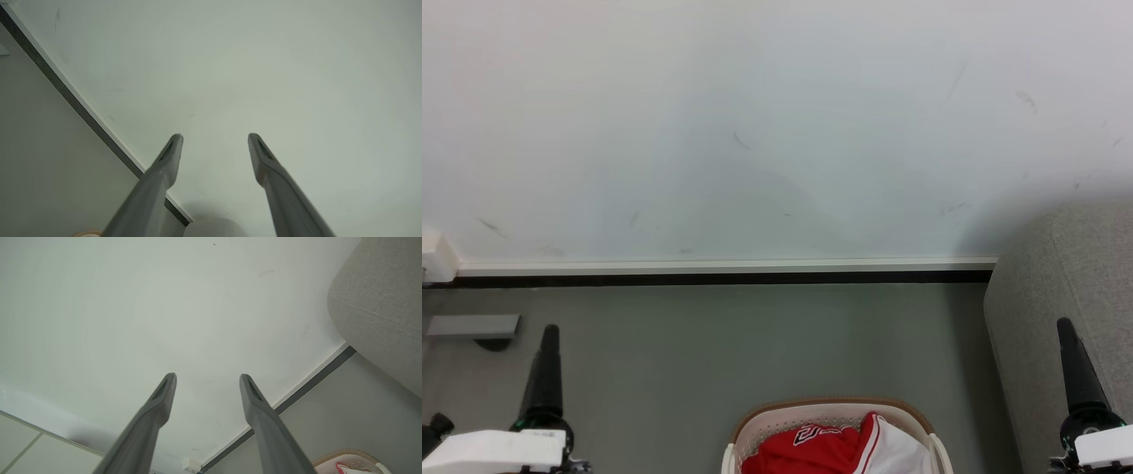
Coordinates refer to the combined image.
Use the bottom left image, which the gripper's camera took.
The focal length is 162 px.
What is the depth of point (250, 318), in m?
0.53
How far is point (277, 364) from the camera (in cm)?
61.2
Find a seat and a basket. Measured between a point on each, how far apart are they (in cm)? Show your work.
Seat: pixel (379, 303), depth ≈ 22.4 cm
Basket: pixel (346, 454), depth ≈ 33.4 cm
Gap across the image ≈ 28.7 cm
Depth gap = 33.4 − 22.4 = 11.0 cm
Distance = √(gap across the image² + depth gap²) = √(28.7² + 11.0²) = 30.7 cm
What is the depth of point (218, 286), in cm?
48.1
